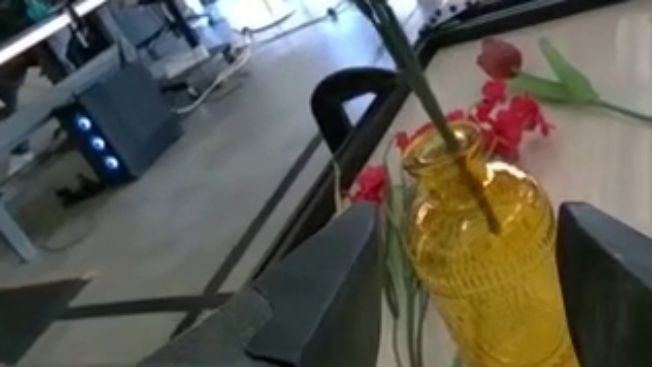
Check the photo: how much farther is the surface at (302, 184) than the surface at (496, 293)?
~2.35 meters.
Is the surface at (562, 328) less than 0.2 meters from the camera?
No.
I want to know how far the surface at (211, 132) is from the camera.
~3.60 meters.
From this vantage point, how far off is the surface at (242, 267)?
~2.30 meters.
What is the distance between the camera and the surface at (116, 293)?
~2.57 meters.
I want to know how far the surface at (496, 293) is from the surface at (211, 132).
~3.41 meters.
What's the z-distance of the surface at (261, 186) from the camera?
~2.77 meters.
